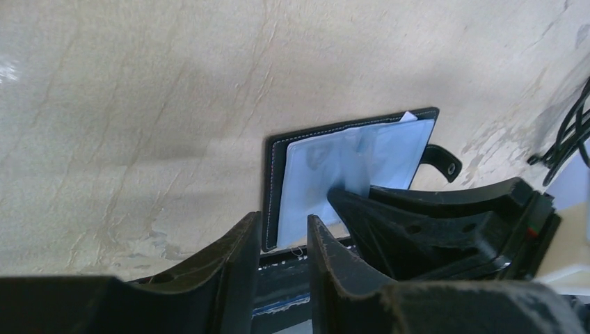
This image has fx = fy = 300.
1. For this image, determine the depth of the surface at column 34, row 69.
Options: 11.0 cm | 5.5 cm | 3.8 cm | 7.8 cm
11.0 cm
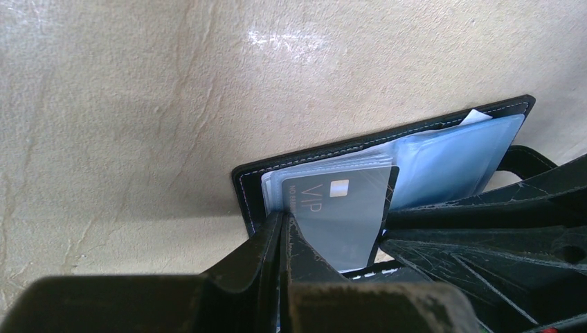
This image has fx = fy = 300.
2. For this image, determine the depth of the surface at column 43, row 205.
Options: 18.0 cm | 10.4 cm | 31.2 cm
10.4 cm
